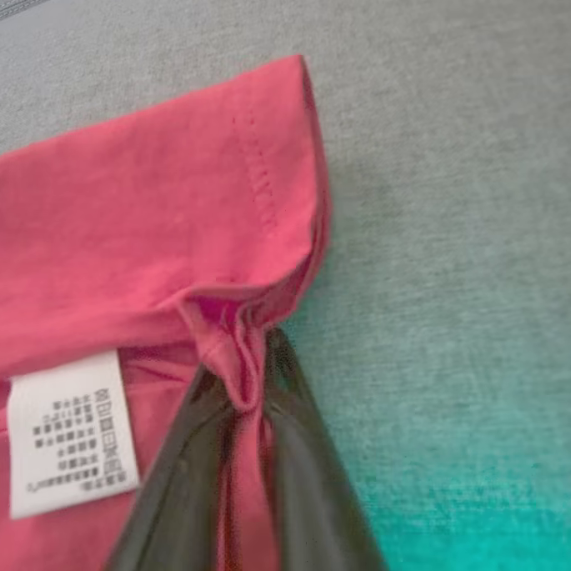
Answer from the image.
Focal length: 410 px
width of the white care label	2.8cm.
